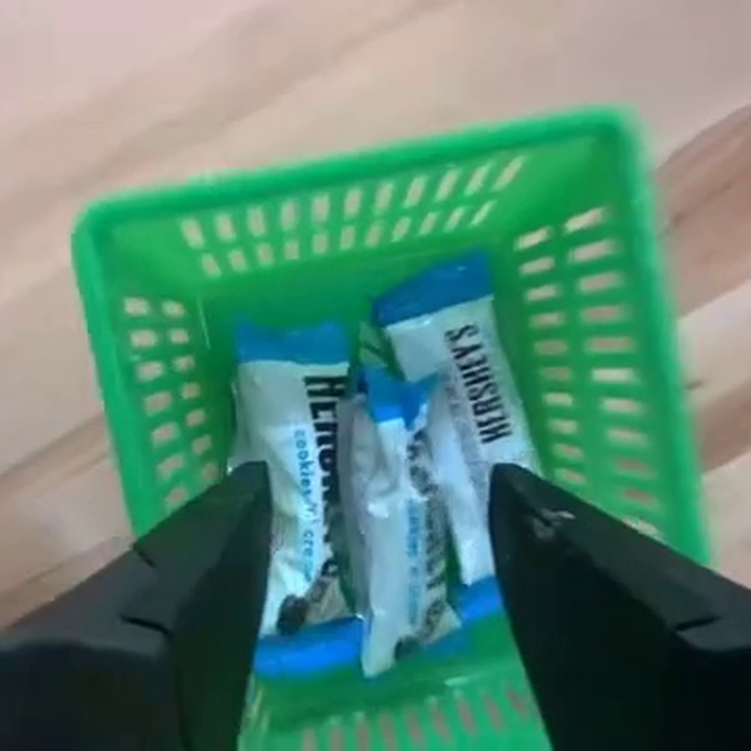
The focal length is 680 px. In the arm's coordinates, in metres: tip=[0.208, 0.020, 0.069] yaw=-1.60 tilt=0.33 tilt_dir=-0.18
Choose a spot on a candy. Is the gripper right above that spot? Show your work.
Candy: pixel (372, 491)
Where the gripper would land: (354, 453)
Offset right in the image ≈ 0.004 m
Offset up in the image ≈ -0.009 m
Image right, in the arm's axes = (cos(yaw), sin(yaw)) = (cos(-1.60), sin(-1.60)) = (-0.029, -1.000)
Image up, in the arm's axes = (-sin(yaw), cos(yaw)) = (1.000, -0.029)
Move = offset right × image right + offset up × image up = 0.004 × (-0.029, -1.000) + (-0.009) × (1.000, -0.029) = (-0.009, -0.004) m
New position = tip + move = (0.208, 0.020) + (-0.009, -0.004) = (0.199, 0.016) m
Length of the move = √((-0.009)² + (-0.004)²) = 0.010 m
Lined up (within 0.02 m)? 0.010 < 0.02, so yes
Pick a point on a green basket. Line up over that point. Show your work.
Green basket: pixel (614, 376)
Where the gripper would land: (354, 453)
Offset right in the image ≈ 0.059 m
Offset up in the image ≈ 0.020 m
Image right, in the arm's axes = (cos(yaw), sin(yaw)) = (cos(-1.60), sin(-1.60)) = (-0.029, -1.000)
Image up, in the arm's axes = (-sin(yaw), cos(yaw)) = (1.000, -0.029)
Move = offset right × image right + offset up × image up = 0.059 × (-0.029, -1.000) + 0.020 × (1.000, -0.029) = (0.018, -0.060) m
New position = tip + move = (0.208, 0.020) + (0.018, -0.060) = (0.226, -0.040) m
Length of the move = √(0.018² + (-0.060)²) = 0.063 m
Lined up before the move (within 0.02 m)? 0.063 ≥ 0.02, so no
